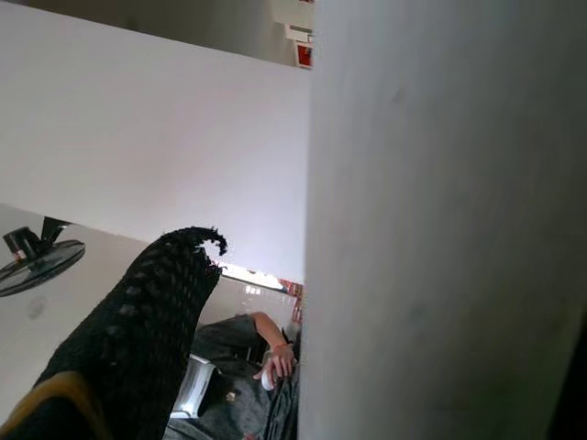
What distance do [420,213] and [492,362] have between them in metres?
0.025

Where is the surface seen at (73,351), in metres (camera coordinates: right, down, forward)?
(-0.034, 0.020, 0.056)

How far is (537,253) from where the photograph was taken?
0.166 ft

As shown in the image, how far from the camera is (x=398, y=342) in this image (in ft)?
0.186

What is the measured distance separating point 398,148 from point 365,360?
0.035m

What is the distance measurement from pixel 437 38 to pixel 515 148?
0.063ft

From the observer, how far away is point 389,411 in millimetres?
66

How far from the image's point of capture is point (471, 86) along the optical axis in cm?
5.2

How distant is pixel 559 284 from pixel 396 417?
3.6 cm

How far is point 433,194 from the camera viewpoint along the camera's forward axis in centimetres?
5.1

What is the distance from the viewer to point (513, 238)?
50mm

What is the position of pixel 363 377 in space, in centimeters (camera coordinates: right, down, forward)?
(1.2, 2.8, 6.4)

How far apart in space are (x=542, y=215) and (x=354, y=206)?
2.6 centimetres

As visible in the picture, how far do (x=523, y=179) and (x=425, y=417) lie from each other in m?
0.043

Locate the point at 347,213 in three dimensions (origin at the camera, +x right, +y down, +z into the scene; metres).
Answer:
(0.008, -0.001, 0.054)

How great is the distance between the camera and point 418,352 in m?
0.056

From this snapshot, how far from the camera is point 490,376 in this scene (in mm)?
55

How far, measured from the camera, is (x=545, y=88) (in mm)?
50
